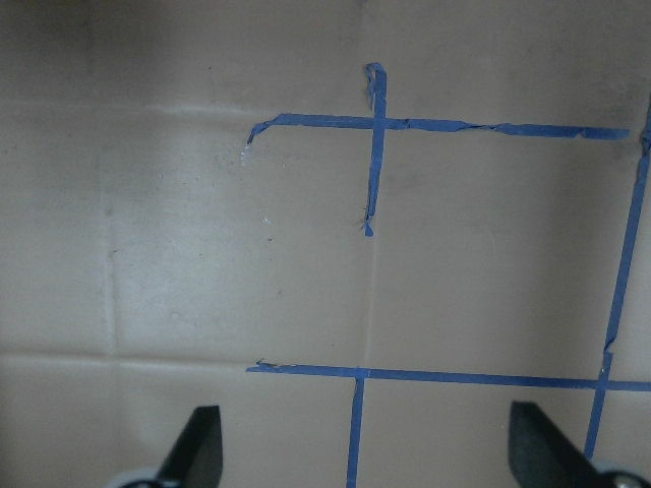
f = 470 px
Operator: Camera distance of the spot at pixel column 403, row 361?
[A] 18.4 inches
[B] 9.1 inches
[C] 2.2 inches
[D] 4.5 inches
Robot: A
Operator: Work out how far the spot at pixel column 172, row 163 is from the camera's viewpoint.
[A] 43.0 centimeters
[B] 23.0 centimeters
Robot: A
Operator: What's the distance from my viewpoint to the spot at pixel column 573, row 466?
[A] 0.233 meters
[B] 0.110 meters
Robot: B
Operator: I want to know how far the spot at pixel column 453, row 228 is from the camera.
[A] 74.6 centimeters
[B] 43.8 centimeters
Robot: B
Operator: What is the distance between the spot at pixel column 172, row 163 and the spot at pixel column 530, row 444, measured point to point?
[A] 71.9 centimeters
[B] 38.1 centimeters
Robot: B
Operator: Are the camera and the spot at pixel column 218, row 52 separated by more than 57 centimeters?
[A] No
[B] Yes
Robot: A
